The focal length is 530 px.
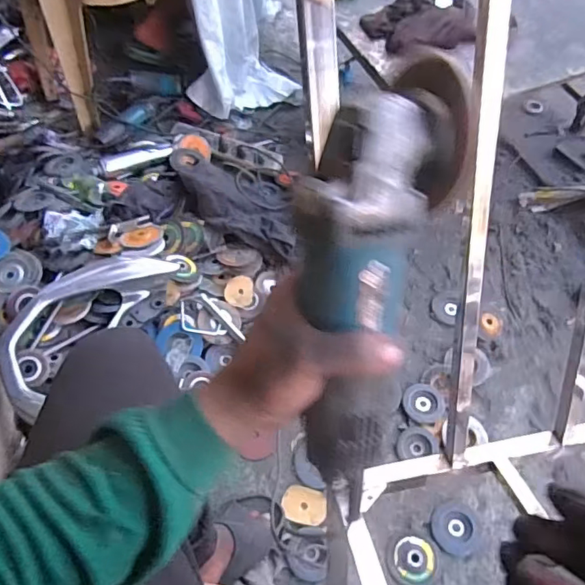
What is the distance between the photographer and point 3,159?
1407 mm

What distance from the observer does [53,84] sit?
160.2 cm

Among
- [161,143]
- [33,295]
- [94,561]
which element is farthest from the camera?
[161,143]

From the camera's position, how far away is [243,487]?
40.77 inches

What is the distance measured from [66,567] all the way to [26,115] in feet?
5.040

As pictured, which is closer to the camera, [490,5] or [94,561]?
[94,561]

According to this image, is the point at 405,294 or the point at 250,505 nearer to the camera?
the point at 250,505

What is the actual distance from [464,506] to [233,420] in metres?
0.874

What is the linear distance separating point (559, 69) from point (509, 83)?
0.405 ft

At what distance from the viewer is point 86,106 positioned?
1518mm

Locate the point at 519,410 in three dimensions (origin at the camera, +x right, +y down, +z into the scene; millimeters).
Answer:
(499, 260, 1158)

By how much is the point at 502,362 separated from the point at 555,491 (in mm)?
831

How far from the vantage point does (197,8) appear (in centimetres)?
139.8

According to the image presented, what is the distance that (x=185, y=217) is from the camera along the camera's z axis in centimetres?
129.0

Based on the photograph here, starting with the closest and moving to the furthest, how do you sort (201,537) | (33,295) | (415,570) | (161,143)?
(201,537)
(415,570)
(33,295)
(161,143)

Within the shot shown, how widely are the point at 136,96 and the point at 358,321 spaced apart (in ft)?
4.917

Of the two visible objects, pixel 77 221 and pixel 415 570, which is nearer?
pixel 415 570

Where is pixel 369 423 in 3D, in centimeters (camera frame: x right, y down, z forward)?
(5.0, 8.4, 34.0)

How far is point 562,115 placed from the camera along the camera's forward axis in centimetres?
158.1

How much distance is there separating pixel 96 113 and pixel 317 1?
131.4 centimetres

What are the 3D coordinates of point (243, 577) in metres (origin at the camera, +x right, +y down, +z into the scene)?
(-0.084, 0.488, 0.906)

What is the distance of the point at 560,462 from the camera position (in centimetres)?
107.9

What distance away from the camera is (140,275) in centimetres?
115.4
